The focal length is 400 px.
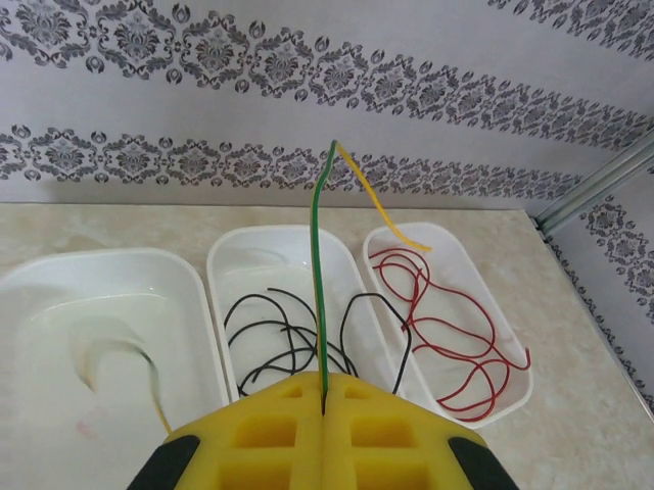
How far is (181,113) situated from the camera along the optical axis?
0.376m

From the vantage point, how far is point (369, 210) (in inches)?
23.78

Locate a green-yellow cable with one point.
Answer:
(317,265)

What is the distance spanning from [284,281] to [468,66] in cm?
31.0

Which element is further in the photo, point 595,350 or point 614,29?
point 595,350

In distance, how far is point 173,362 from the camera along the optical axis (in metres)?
0.382

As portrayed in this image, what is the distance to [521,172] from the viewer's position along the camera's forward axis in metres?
0.646

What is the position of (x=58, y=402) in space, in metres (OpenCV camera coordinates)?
(-0.218, 0.129, 0.331)

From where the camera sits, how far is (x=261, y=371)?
40.8 centimetres

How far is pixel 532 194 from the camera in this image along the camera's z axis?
722mm

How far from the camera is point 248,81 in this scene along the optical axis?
366 millimetres

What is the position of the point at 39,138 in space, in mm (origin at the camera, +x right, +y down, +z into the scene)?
(-251, -98, 355)

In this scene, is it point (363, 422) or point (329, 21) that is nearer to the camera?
point (363, 422)

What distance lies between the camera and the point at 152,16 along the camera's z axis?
296 millimetres

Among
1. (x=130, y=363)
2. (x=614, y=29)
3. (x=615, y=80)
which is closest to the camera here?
(x=130, y=363)

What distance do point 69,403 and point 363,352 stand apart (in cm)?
28.1

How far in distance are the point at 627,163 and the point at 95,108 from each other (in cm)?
78.6

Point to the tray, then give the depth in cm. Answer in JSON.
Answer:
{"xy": [62, 295], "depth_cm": 36.5}

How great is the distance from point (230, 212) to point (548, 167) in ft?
1.698
